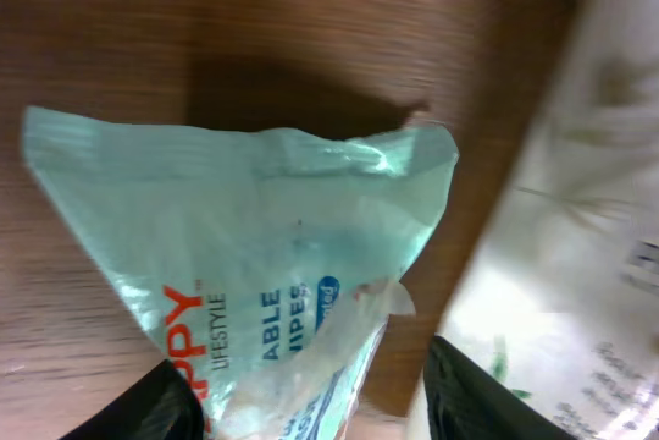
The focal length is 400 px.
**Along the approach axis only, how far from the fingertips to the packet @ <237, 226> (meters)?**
0.008 m.

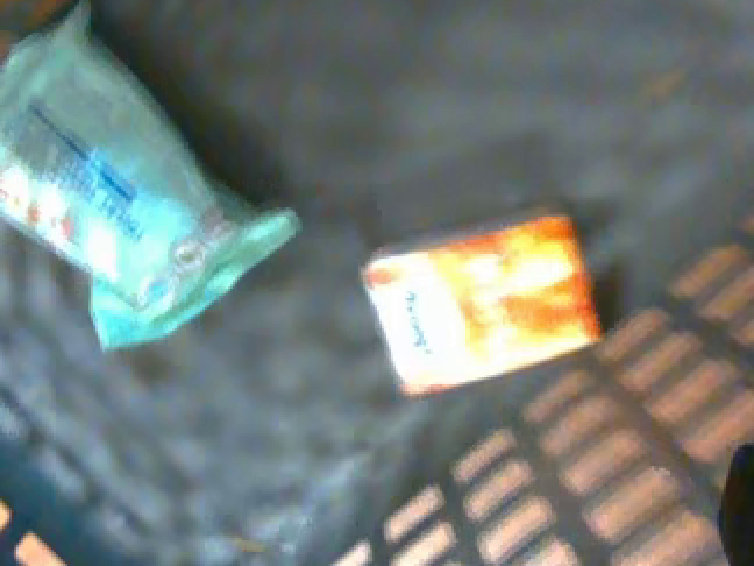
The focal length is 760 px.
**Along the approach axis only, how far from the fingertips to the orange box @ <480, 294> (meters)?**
0.170 m.

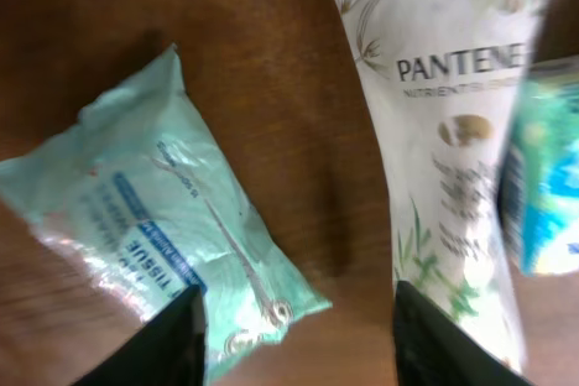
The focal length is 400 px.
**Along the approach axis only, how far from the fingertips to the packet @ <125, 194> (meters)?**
0.040 m.

